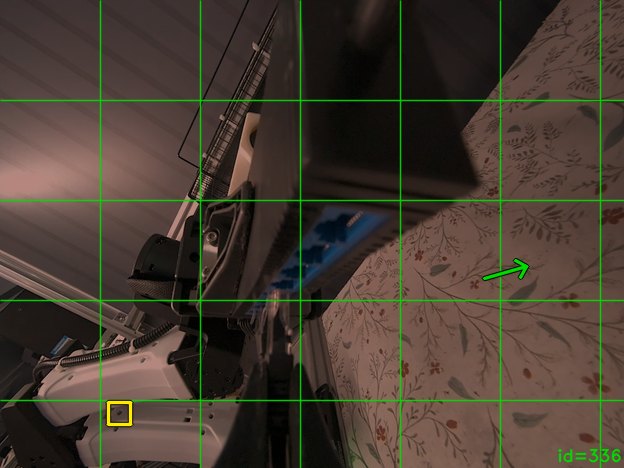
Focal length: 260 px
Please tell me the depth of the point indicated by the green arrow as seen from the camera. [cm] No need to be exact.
30 centimetres
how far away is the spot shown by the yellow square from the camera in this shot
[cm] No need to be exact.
31 centimetres
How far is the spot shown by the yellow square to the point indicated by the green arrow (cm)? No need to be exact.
50 centimetres
